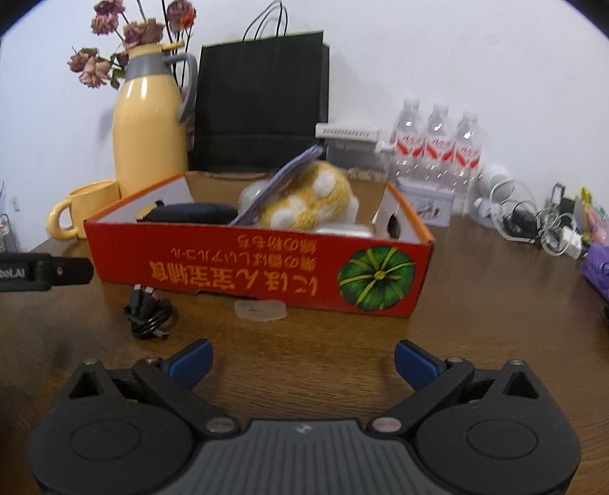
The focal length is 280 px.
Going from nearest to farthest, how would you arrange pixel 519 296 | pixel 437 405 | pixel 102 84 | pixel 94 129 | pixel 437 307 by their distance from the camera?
1. pixel 437 405
2. pixel 437 307
3. pixel 519 296
4. pixel 102 84
5. pixel 94 129

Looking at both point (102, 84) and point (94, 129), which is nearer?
point (102, 84)

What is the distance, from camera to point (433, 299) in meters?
0.254

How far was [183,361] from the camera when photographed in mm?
102

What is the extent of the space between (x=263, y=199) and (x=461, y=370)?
0.724 feet

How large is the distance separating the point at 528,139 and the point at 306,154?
0.576 meters

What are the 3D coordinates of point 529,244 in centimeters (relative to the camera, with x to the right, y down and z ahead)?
(43.7, -5.9, 42.0)

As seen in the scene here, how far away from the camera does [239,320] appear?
21.8 centimetres

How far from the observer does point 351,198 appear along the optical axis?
295 mm

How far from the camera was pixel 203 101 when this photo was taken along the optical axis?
0.448 m

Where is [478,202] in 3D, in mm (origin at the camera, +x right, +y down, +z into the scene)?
(365, -152, 501)

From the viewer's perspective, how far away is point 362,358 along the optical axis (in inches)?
7.43

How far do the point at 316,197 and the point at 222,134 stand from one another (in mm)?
334

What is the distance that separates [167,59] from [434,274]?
514 mm

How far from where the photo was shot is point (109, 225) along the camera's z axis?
0.697ft

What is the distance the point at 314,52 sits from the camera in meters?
0.361

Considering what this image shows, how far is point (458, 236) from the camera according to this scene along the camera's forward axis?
41.2cm

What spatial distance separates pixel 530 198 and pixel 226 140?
2.221ft

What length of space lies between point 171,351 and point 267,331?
7.4 centimetres

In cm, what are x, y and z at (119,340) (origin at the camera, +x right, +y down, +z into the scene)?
(-14.6, 5.2, 18.5)

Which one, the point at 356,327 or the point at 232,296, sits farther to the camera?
the point at 232,296

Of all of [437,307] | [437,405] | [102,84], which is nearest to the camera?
[437,405]
